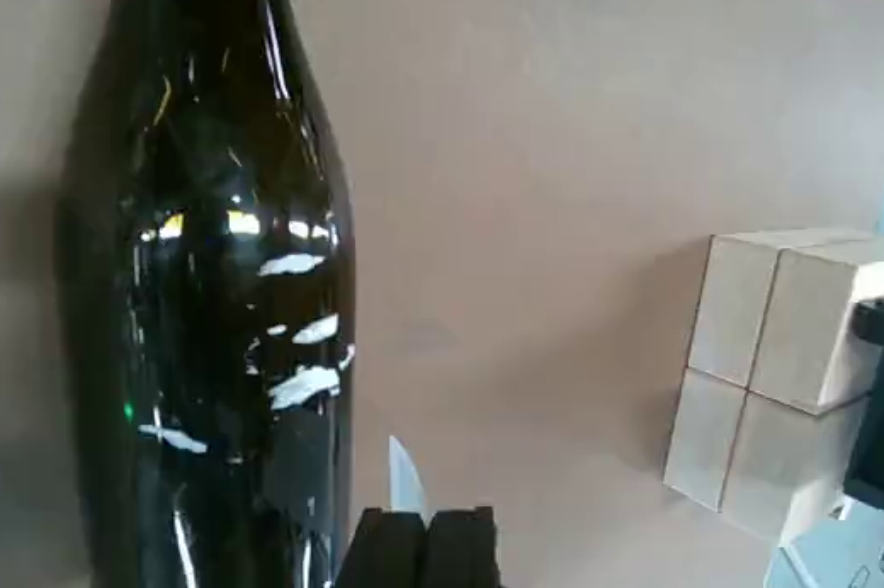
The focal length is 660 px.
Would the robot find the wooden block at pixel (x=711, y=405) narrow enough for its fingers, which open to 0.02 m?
Nope
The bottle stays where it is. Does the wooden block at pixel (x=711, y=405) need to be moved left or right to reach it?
left
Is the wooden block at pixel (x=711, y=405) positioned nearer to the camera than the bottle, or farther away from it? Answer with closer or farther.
farther
